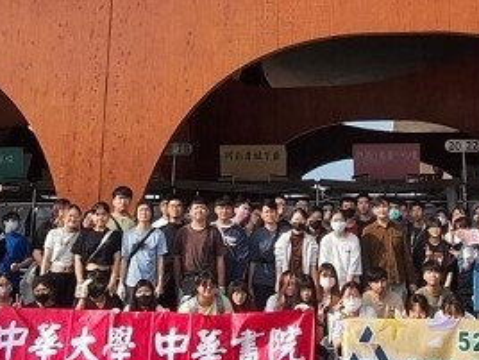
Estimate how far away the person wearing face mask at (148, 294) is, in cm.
684.8
